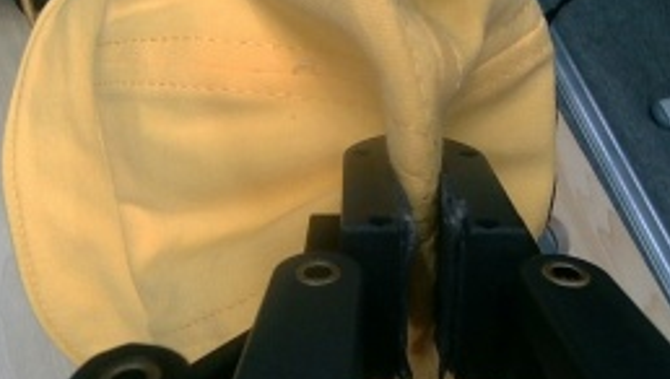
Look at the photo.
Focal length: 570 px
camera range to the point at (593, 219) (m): 0.500
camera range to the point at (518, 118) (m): 0.147
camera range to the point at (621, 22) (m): 1.473
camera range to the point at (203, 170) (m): 0.136
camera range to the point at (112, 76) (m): 0.146
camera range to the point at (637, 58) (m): 1.438
